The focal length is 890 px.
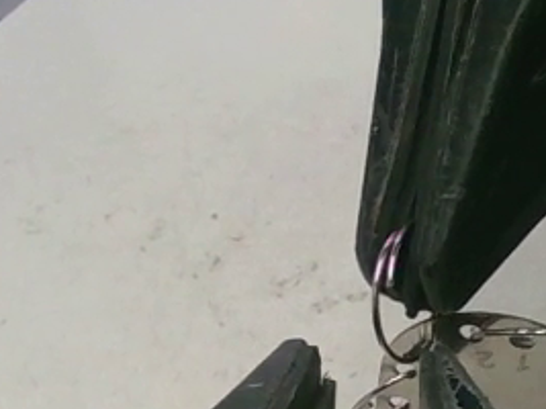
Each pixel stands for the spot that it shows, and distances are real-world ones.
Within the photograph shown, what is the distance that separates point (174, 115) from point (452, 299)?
51.7 centimetres

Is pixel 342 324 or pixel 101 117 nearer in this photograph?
pixel 342 324

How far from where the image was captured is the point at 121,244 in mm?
540

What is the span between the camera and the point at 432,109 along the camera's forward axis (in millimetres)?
142

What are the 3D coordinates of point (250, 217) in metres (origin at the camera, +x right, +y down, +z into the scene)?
(-0.011, 0.008, 0.522)

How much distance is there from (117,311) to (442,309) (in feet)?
1.23

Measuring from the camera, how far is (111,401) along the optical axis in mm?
442

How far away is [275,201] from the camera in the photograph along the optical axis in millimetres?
530

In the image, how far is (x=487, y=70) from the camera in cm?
13.4

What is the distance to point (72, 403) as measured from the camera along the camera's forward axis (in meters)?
0.45

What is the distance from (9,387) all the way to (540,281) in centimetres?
27.5

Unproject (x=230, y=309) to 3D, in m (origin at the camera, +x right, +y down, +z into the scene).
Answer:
(-0.021, 0.055, 0.467)

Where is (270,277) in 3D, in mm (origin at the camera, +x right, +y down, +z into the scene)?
(0, 39, 479)

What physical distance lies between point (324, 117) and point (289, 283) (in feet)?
0.50

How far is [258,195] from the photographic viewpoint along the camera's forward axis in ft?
1.76

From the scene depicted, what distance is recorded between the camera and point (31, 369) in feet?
1.57

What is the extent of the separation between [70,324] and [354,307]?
0.528 ft

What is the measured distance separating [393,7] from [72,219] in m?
0.45

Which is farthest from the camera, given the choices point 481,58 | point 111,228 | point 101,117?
point 101,117

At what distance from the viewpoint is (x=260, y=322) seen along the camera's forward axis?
1.485 feet

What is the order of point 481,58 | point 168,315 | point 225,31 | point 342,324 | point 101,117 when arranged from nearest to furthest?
point 481,58
point 342,324
point 168,315
point 101,117
point 225,31

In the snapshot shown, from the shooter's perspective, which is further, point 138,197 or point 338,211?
point 138,197

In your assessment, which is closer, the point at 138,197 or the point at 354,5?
the point at 138,197
